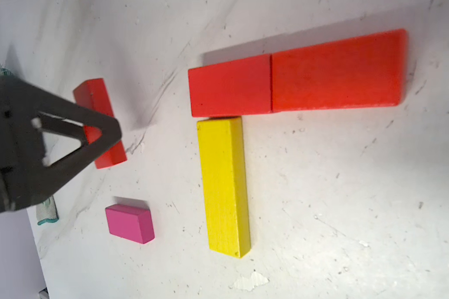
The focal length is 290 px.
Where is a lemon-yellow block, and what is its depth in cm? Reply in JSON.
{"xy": [220, 133], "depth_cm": 18.9}
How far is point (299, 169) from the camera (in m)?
0.17
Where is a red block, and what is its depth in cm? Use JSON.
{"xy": [350, 73], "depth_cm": 13.2}
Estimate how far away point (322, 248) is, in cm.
17.6
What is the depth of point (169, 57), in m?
0.22
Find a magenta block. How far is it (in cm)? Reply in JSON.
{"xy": [130, 221], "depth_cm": 28.6}
